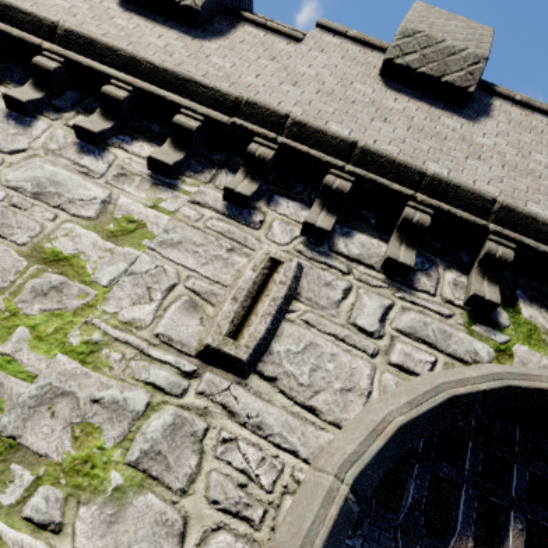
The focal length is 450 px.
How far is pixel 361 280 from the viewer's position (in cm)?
498

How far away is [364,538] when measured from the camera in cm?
556

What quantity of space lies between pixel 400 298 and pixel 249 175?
7.55 feet

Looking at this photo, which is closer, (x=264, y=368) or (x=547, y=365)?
(x=264, y=368)

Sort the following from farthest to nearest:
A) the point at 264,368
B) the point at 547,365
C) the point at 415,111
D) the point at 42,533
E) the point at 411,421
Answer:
the point at 415,111, the point at 547,365, the point at 264,368, the point at 411,421, the point at 42,533

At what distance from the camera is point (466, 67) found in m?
6.76

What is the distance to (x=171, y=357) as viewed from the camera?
3935 mm

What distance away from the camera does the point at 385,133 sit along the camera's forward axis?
237 inches

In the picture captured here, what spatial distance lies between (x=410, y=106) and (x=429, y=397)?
172 inches

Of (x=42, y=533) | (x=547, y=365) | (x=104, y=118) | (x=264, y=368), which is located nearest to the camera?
(x=42, y=533)

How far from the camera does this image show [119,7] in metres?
6.85

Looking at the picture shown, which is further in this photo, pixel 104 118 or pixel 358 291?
pixel 104 118

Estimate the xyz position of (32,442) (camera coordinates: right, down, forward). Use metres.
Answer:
(-1.84, 1.29, 3.26)

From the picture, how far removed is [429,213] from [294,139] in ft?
6.16

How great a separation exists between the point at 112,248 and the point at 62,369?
145 cm

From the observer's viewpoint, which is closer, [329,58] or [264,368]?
[264,368]

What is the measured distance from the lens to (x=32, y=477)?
3105 millimetres

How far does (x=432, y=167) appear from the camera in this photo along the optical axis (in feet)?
18.8

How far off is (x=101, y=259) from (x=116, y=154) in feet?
5.52

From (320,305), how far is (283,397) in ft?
3.76

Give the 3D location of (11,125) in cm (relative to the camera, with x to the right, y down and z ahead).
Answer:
(-319, -178, 554)

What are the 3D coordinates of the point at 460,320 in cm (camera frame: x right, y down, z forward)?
(202, 53, 488)

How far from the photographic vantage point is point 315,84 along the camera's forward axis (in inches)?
254
